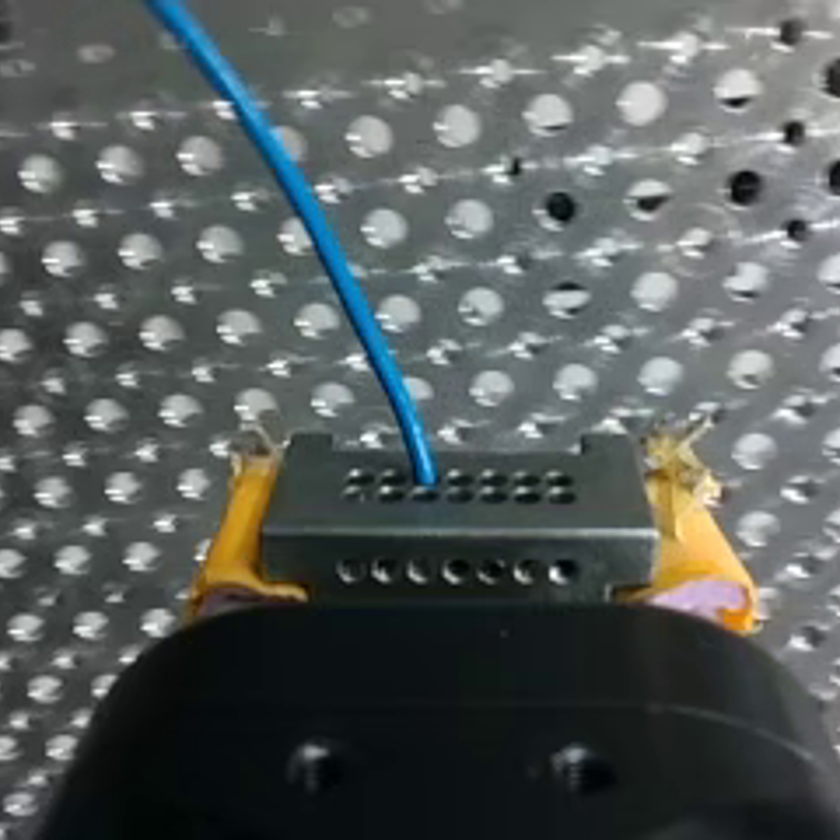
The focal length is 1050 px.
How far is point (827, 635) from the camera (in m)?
0.285
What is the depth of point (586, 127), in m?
0.249
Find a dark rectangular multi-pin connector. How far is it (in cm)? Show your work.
Location: (533, 530)
Edges: (264, 518), (652, 518)
Apparent span = 652 - 264 = 388 px
True span ≈ 4.1 cm
Depth = focal length · true span / apparent span = 1050 · 4.1 / 388 = 11.1 cm
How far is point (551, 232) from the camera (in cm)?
25.8
